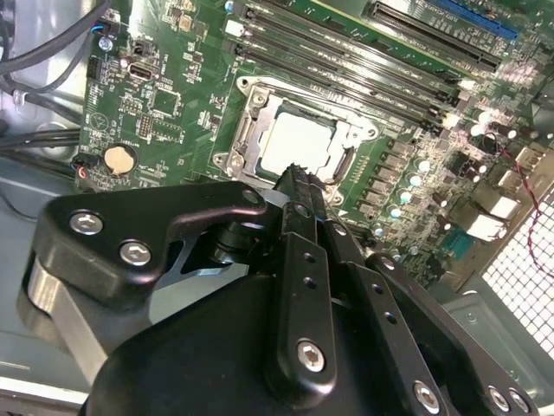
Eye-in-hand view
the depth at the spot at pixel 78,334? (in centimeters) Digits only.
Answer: 7
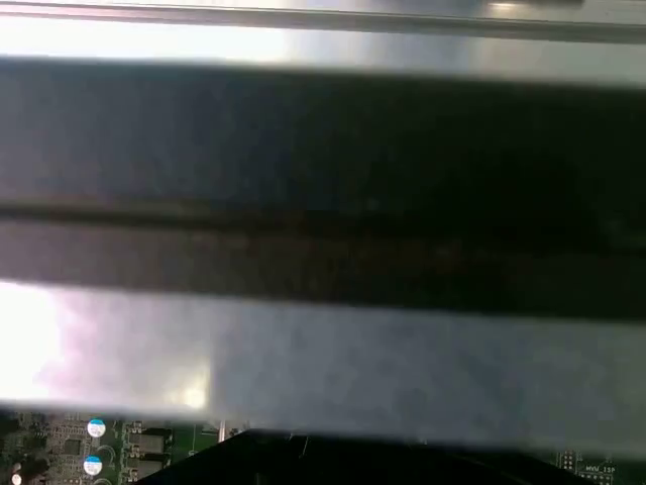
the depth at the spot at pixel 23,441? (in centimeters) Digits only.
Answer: 17
